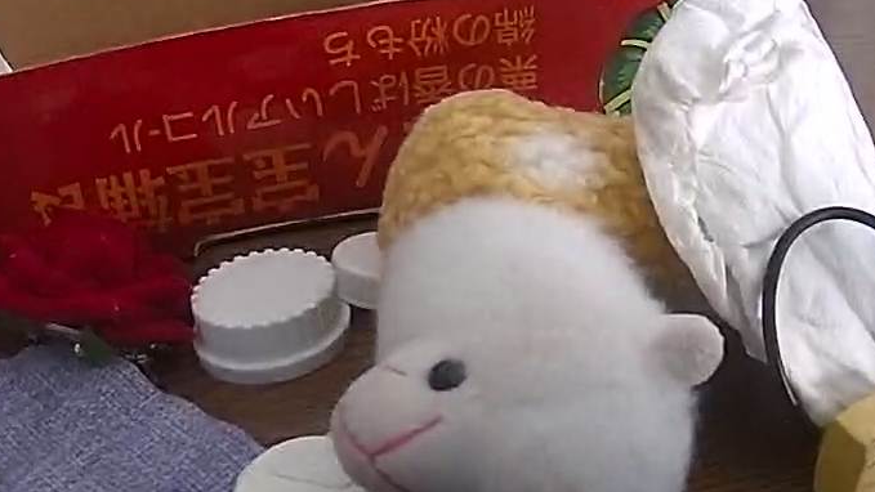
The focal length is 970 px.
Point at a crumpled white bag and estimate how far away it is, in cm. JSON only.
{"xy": [771, 187], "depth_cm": 19.3}
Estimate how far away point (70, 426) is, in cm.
21.1
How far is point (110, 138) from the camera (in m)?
0.25
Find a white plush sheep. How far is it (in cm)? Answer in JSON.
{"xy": [527, 393], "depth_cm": 15.2}
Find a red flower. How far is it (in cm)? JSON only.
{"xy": [80, 285], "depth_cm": 21.7}
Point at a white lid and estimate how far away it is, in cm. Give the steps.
Pixel: (269, 316)
Edge pixels: (194, 323), (350, 310)
Size in pixels = √((350 - 194)² + (323 - 310)²) = 157 px
Real size ≈ 3.9 cm
Distance from the camera = focal length × real size / size in pixels = 970 × 3.9 / 157 = 24.1 cm
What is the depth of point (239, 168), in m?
0.27
